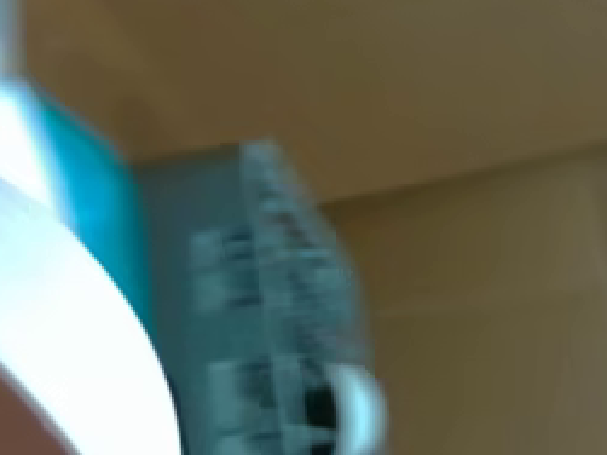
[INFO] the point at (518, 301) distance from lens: 115.3 centimetres
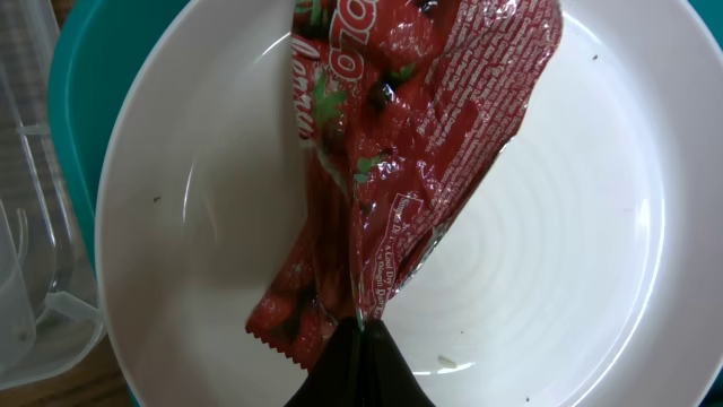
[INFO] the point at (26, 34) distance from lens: 10.5 centimetres
